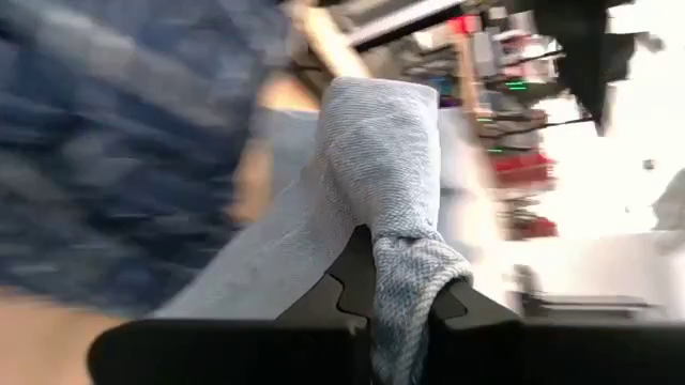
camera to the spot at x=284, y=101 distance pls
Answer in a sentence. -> Its depth is about 44.2 cm.
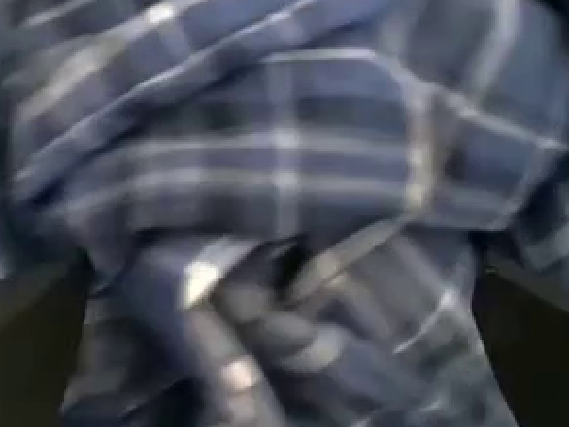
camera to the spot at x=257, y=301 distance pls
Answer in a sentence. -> Its depth is about 11.0 cm.
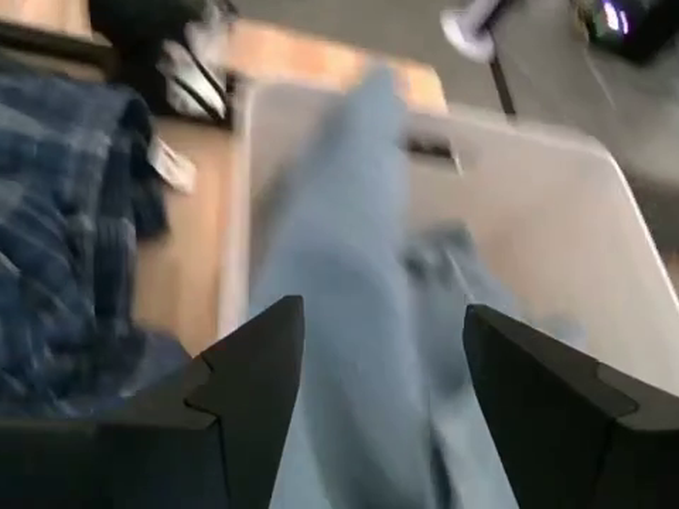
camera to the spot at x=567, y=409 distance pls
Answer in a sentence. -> Its depth is about 6.7 cm.
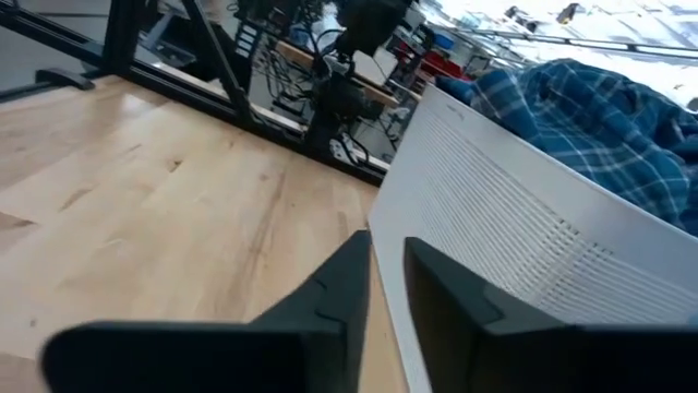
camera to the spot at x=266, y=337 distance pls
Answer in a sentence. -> Its depth is about 3.4 cm.
